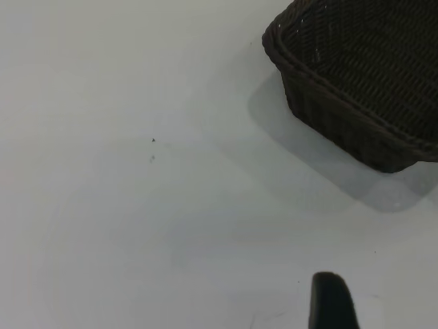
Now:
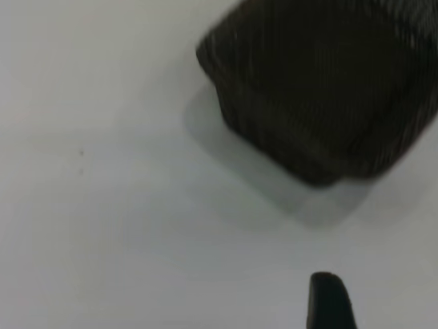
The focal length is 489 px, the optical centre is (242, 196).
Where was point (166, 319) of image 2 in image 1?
[236, 301]
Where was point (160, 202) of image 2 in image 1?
[229, 189]
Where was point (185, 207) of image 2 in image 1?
[252, 193]
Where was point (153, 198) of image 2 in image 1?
[222, 185]
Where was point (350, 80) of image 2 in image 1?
[421, 61]
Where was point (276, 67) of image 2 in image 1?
[343, 52]
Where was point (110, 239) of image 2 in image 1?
[182, 224]
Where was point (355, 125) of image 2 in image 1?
[426, 107]
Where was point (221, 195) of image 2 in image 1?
[288, 181]
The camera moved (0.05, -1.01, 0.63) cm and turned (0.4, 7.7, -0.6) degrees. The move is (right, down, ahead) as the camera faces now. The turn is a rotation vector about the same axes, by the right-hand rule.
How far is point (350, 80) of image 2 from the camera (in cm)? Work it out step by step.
In image 1: (421, 61)
Lens distortion: small
With the camera's turn undone = (421, 61) rotated by (-0.4, -7.7, 0.6) degrees = (351, 71)
Parallax in y = 71 - 80 = -9 px, too small to triangulate
Estimated depth ≈ 53.8 cm
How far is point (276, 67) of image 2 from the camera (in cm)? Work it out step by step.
In image 1: (343, 52)
Lens distortion: small
With the camera's turn undone = (343, 52) rotated by (-0.4, -7.7, 0.6) degrees = (277, 59)
Parallax in y = 59 - 67 = -8 px, too small to triangulate
Estimated depth ≈ 53.1 cm
